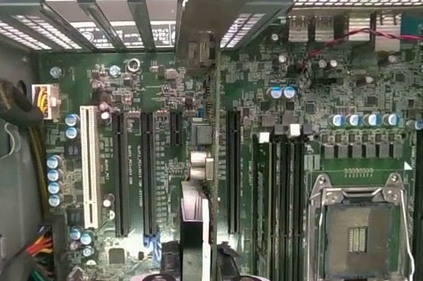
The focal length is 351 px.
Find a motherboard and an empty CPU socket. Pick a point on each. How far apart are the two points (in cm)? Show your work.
Motherboard: pixel (324, 78), depth ≈ 24.9 cm
Empty CPU socket: pixel (359, 239), depth ≈ 26.5 cm
Gap in the image plane ≈ 12.4 cm
Depth gap = 26.5 - 24.9 = 1.6 cm
Straight-line distance = √(gap in the image plane² + depth gap²) = √(12.4² + 1.6²) = 12.5 cm
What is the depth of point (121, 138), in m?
0.248
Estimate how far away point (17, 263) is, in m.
0.203
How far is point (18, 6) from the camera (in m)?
0.142
